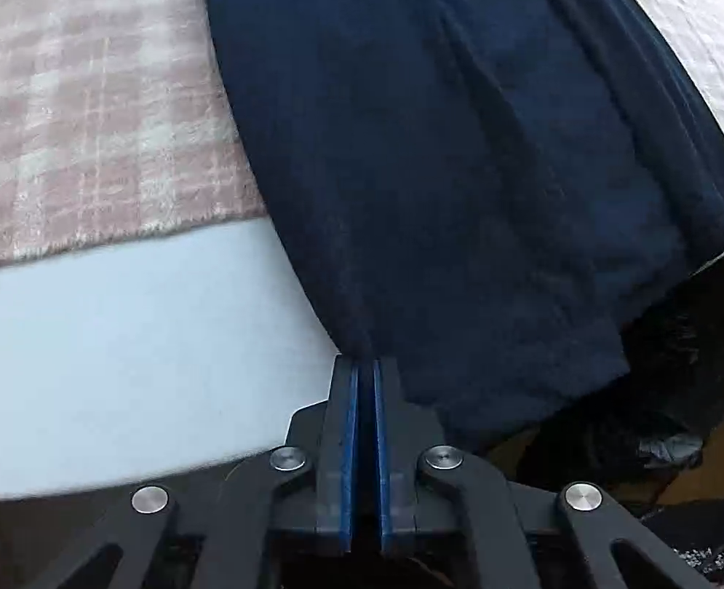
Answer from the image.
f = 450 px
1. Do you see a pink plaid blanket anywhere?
yes
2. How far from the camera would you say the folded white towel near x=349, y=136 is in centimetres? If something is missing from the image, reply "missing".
missing
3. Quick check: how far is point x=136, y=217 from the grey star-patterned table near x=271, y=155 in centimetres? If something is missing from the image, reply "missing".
missing
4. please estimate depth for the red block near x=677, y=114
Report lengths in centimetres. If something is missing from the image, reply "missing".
missing
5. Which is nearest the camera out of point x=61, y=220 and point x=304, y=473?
point x=304, y=473
